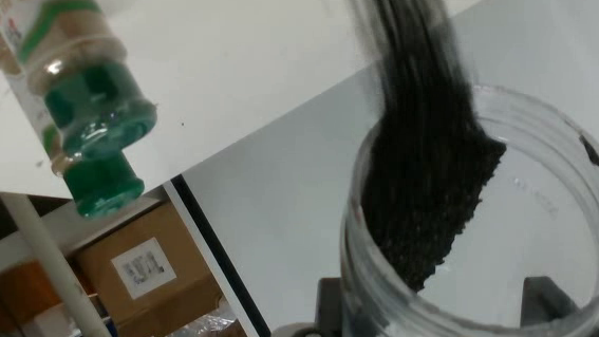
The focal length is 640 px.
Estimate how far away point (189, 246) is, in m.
1.299
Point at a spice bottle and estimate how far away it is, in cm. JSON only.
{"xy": [59, 38], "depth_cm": 22.5}
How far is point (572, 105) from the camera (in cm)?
105.4
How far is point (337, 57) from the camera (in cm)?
68.1
